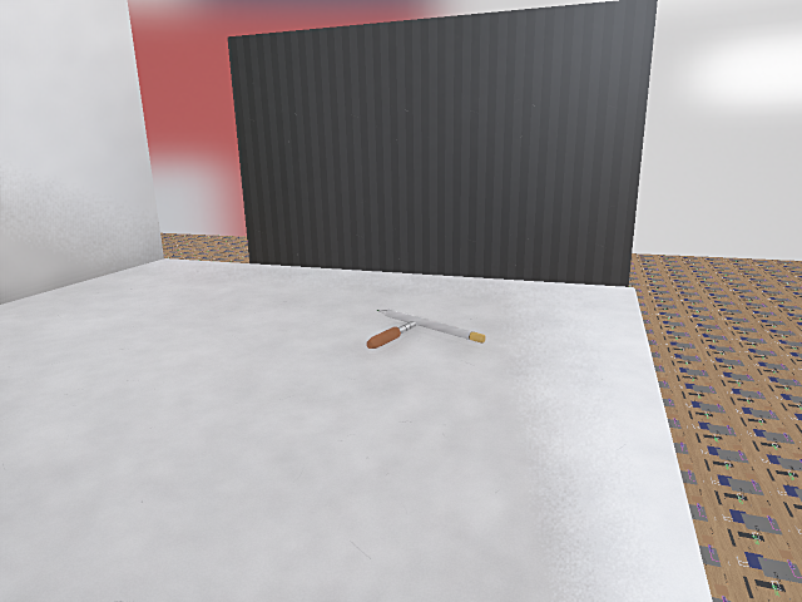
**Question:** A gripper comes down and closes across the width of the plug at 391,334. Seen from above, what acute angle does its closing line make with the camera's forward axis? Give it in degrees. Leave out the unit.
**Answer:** 54

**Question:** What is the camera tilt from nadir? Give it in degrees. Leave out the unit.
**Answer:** 74

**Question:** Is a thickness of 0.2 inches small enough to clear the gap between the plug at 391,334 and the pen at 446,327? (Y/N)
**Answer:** Y

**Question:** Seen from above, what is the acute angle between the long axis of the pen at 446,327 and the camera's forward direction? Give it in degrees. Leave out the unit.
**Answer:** 46

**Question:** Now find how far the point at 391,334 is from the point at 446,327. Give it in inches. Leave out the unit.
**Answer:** 2.2

